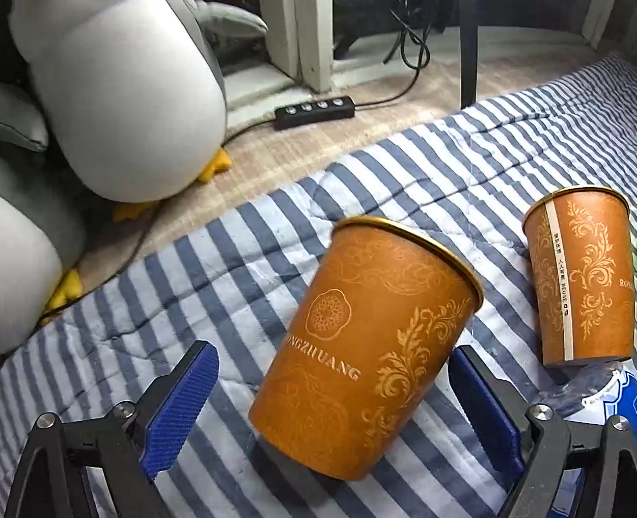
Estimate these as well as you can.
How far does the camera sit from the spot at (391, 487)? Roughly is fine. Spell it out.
Eleven centimetres
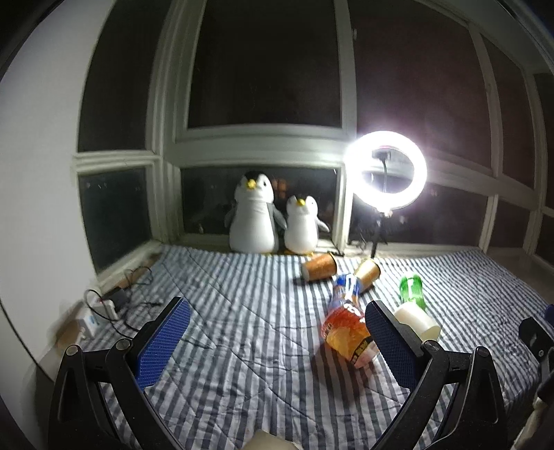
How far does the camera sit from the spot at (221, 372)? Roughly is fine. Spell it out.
Twenty-eight centimetres
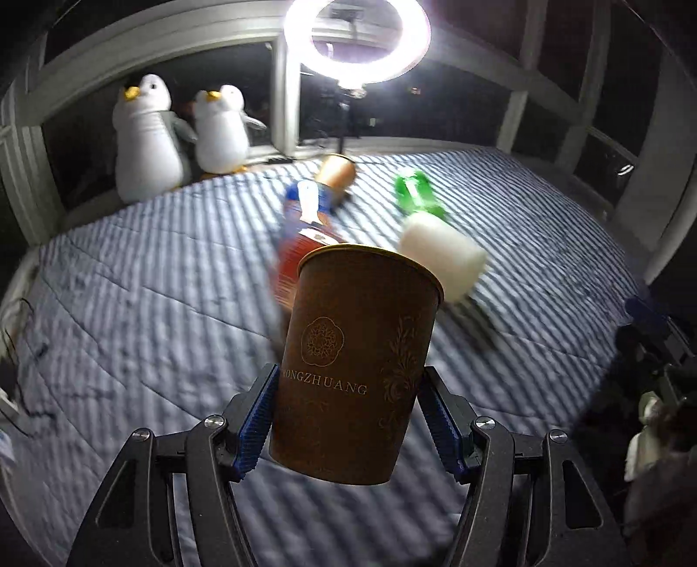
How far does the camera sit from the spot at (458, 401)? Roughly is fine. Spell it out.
Eight centimetres
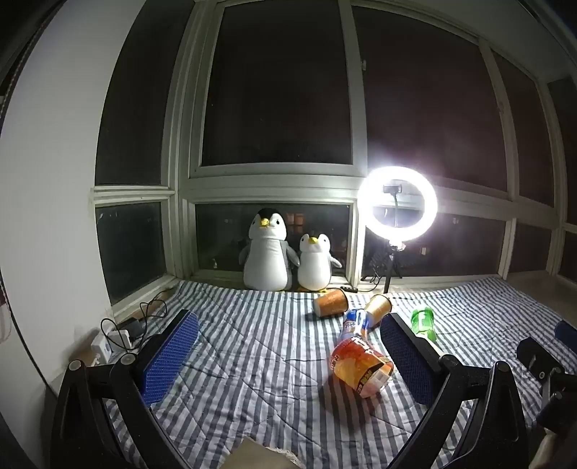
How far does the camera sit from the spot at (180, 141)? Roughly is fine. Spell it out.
Seventy-six centimetres
